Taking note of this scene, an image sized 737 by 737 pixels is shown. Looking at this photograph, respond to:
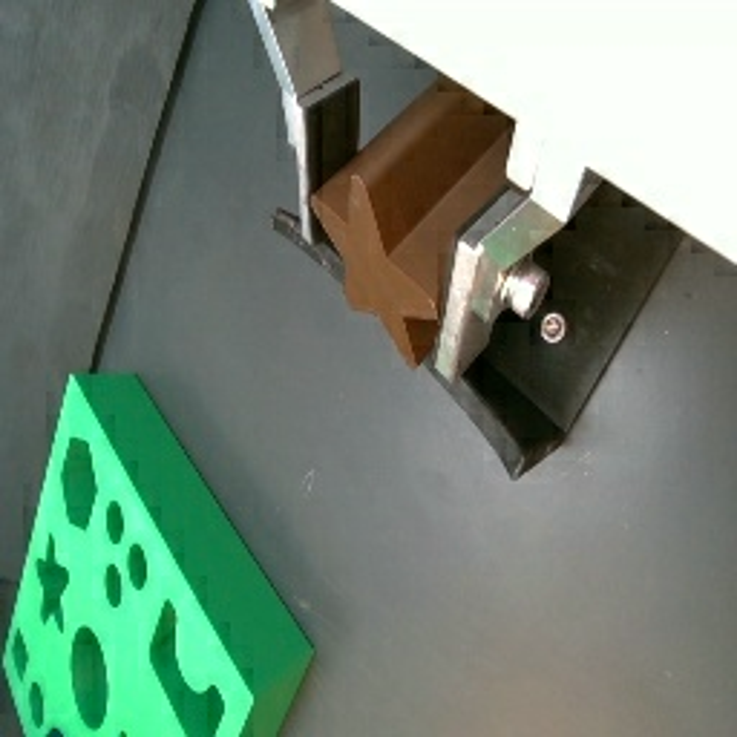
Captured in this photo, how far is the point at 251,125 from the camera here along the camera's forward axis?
0.976 ft

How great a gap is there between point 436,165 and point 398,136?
13mm

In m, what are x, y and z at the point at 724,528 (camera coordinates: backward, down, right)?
(-0.162, 0.043, 0.132)

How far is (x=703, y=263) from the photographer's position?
16.6 centimetres

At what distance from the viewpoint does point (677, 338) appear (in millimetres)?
170

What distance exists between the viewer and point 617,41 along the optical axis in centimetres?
6.1

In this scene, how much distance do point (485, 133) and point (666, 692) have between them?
17.1 cm

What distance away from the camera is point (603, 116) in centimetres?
6.6

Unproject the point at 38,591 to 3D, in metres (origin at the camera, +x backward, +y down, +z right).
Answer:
(-0.357, 0.132, -0.256)

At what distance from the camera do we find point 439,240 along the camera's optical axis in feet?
0.438

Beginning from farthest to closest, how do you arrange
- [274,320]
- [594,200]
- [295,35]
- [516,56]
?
[274,320] → [594,200] → [295,35] → [516,56]

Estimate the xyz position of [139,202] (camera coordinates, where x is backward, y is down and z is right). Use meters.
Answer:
(-0.364, -0.103, -0.179)

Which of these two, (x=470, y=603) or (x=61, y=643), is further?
(x=61, y=643)

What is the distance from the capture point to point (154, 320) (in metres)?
0.357

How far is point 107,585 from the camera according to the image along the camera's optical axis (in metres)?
0.303

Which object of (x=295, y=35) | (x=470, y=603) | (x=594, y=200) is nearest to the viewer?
(x=295, y=35)

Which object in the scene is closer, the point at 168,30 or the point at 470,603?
the point at 470,603

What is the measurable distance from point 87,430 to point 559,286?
1.015 feet

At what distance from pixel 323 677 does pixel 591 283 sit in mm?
213

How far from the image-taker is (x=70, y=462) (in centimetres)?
33.9

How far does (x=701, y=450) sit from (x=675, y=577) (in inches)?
1.48

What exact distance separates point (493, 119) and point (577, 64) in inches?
3.43

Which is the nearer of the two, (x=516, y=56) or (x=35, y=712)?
(x=516, y=56)
